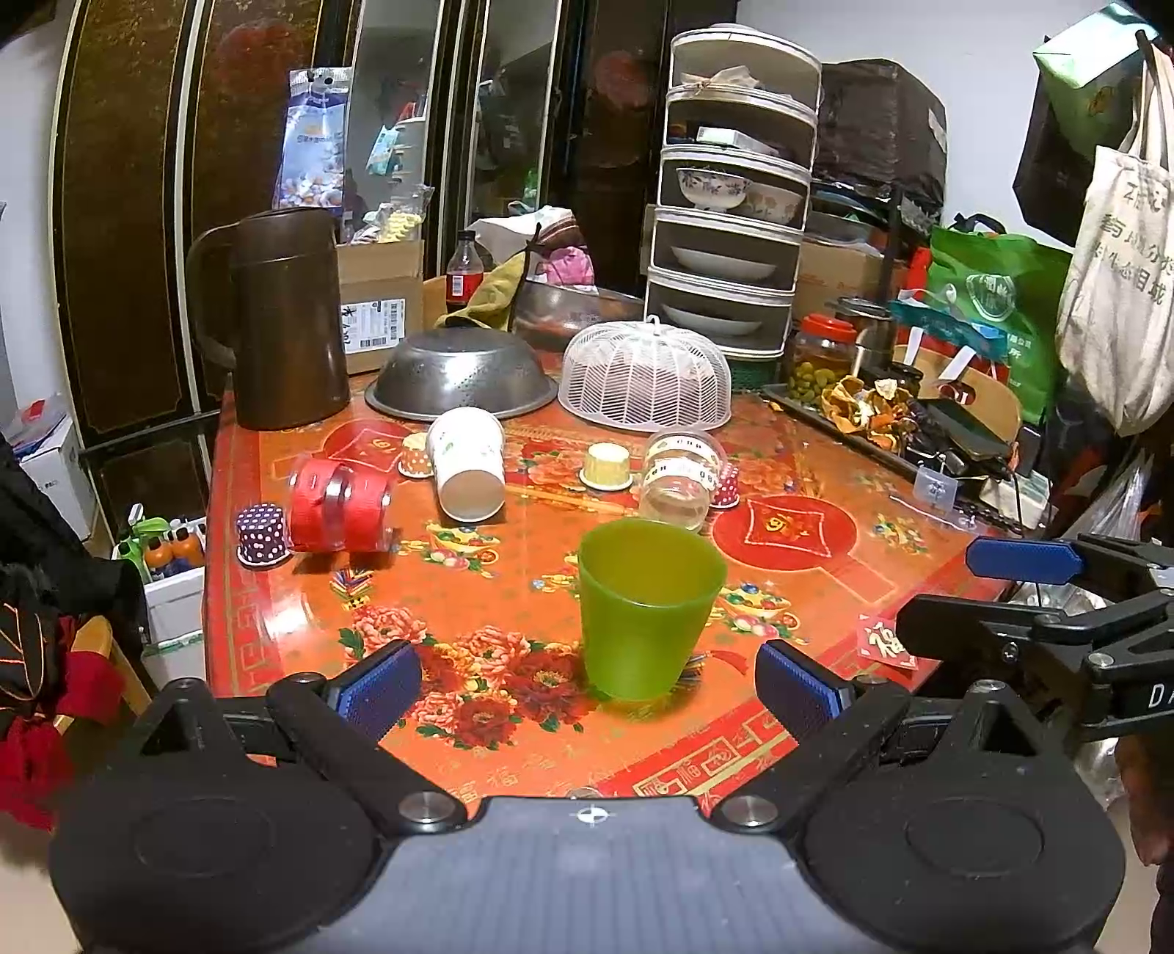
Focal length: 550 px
The estimated depth of the tiered dish rack @ (734, 221) from the camera is 64.6 centimeters.
In reality, the green plastic cup @ (646, 610) is 6.3 centimeters wide.
distance from the tiered dish rack @ (734, 221) to the upturned metal colander @ (463, 375) is roughly 42.2 centimeters
The 3D distance between the brown jug @ (287, 323) and the red floral table @ (844, 588) comes to 61.8 centimeters.
